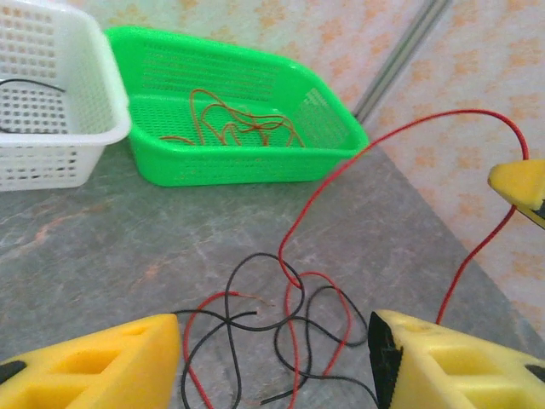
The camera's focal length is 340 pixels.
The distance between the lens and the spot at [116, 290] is 32.5 cm.
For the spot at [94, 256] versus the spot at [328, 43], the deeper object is the spot at [328, 43].
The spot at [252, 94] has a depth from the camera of 63.5 cm.
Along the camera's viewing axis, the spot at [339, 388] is 34.9 cm out.
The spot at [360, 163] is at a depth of 67.7 cm.
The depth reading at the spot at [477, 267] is 59.8 cm.
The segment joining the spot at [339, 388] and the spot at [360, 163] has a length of 44.4 cm.
